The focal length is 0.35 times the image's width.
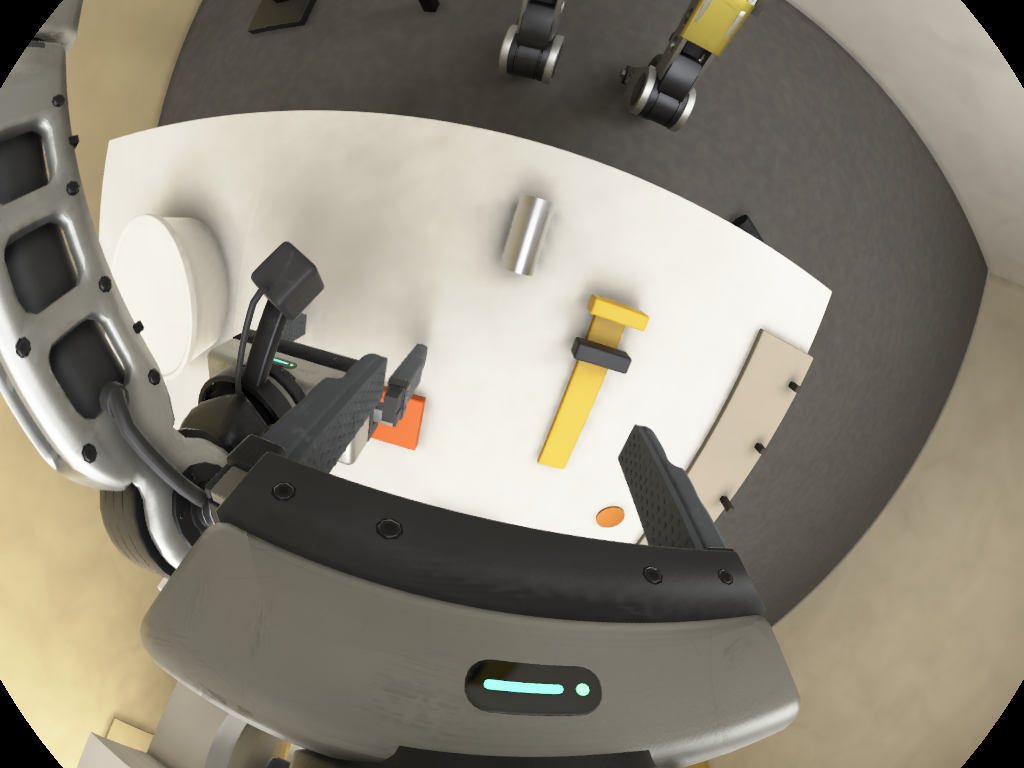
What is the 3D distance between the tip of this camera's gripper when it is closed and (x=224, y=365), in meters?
0.171

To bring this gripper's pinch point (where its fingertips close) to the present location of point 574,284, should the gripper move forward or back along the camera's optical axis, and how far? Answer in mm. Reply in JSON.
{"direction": "forward", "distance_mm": 140}

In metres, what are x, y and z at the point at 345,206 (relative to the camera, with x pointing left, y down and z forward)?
(0.147, -0.156, 0.263)

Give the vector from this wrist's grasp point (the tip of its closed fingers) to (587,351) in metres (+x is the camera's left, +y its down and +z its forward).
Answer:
(-0.063, -0.039, 0.136)

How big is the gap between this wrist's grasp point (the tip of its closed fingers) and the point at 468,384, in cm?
18.6

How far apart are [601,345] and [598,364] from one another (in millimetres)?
19

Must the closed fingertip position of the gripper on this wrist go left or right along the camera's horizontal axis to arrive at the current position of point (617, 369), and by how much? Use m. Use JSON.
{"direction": "right", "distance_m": 0.091}

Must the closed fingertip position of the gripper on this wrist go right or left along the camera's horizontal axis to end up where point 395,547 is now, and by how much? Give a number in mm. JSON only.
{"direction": "left", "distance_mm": 18}

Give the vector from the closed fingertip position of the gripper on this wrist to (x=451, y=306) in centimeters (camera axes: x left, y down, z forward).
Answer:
(5.2, -7.9, 15.0)

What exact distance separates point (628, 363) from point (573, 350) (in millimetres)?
49

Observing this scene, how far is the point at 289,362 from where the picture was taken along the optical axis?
0.179 meters

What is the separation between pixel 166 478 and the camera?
0.071 metres

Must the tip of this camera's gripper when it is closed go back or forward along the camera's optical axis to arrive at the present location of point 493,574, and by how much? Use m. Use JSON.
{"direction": "back", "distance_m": 0.100}

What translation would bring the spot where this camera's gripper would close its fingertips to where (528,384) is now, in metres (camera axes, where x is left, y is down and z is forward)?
(-0.016, -0.011, 0.180)

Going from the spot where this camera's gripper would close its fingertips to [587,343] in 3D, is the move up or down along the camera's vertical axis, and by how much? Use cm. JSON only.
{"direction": "up", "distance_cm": 4.6}

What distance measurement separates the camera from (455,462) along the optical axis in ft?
1.222

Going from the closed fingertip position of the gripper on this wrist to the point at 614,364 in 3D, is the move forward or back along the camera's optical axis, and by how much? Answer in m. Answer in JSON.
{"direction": "forward", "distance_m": 0.140}

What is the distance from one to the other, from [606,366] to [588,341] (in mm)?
26

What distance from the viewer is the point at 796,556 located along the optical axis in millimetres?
1649

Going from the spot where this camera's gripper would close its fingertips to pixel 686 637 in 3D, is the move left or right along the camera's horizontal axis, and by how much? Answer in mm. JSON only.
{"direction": "right", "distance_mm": 31}
